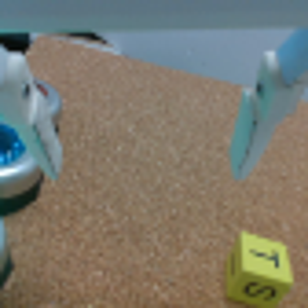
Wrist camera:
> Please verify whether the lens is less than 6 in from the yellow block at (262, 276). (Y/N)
N.
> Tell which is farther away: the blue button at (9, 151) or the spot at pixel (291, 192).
The spot at pixel (291, 192) lies farther out.
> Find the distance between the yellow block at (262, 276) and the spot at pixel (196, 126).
Close to 22 cm.
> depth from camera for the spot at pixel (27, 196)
It's roughly 28 cm from the lens.
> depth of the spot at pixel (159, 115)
That's 44 cm.
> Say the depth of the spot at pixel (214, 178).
It's 38 cm away.
